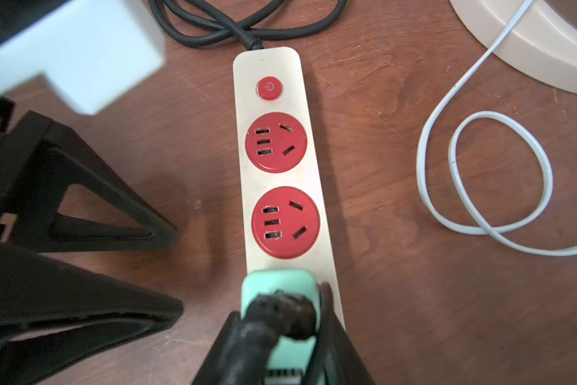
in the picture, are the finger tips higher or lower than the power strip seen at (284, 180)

Lower

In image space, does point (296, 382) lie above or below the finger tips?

Below

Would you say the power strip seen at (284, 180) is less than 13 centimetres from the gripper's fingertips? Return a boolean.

True

